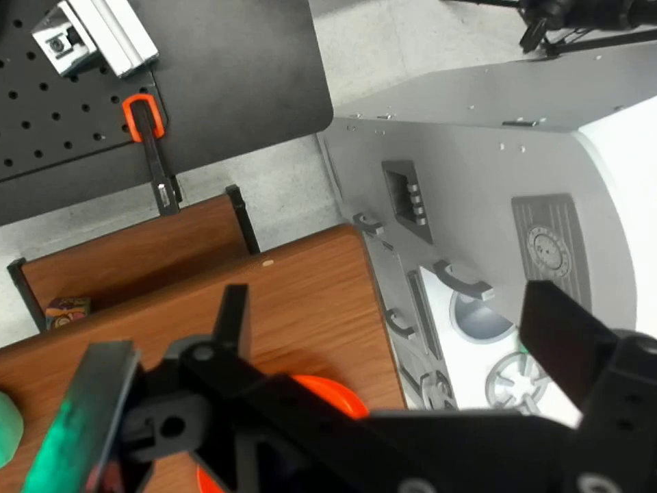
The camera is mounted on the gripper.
(1) Pixel (118, 315) or the white-grey cabinet seen at (475, 205): which one is nearer the camera?
Solution: pixel (118, 315)
(2) Find the depth of pixel (170, 28).
Solution: 421 millimetres
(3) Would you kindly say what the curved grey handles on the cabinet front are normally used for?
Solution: Pulling doors or drawers open
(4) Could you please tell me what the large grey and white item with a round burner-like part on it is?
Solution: A toy kitchen
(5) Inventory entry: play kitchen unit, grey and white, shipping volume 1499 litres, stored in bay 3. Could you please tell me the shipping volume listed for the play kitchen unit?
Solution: The listed shipping volume is 1499 litres.
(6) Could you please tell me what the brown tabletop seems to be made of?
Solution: Wood or wood-effect board
